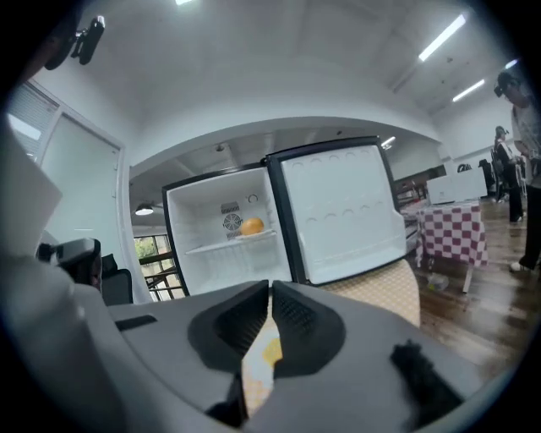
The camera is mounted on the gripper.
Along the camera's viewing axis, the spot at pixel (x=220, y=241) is 1.9 feet out.
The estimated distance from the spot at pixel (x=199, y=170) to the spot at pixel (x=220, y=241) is 14.0 feet.
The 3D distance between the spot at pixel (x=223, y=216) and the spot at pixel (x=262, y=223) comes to 0.7 feet.
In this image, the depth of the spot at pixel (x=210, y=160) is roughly 12.0 feet.
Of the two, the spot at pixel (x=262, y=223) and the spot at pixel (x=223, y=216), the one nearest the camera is the spot at pixel (x=262, y=223).
